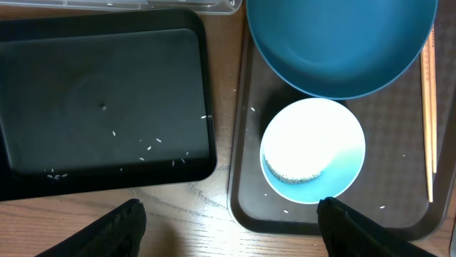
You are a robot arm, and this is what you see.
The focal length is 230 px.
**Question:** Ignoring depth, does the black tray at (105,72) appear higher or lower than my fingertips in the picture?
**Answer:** higher

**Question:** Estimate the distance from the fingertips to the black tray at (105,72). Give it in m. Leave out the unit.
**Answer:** 0.258

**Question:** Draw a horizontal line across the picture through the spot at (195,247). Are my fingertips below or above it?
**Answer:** above

